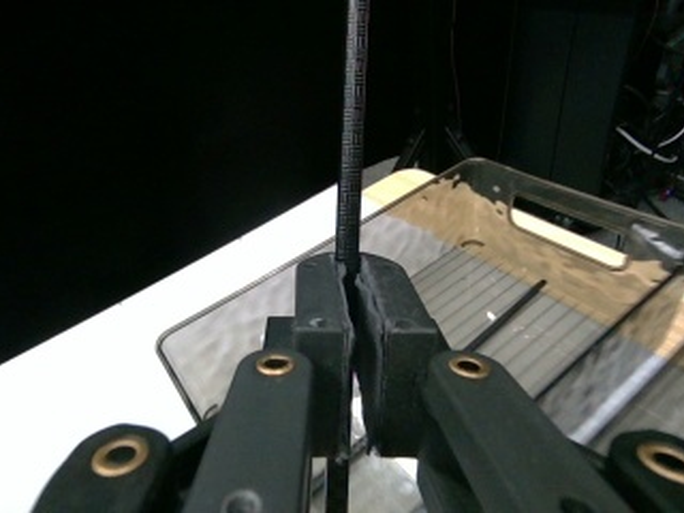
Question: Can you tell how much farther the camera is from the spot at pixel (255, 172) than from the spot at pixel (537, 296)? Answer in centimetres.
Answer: 73.7 centimeters

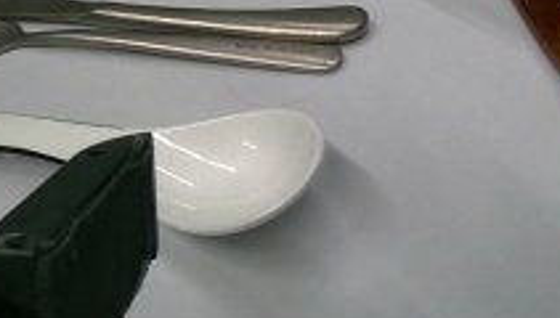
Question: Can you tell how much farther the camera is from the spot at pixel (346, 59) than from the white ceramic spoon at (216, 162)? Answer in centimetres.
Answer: 4.1 centimeters

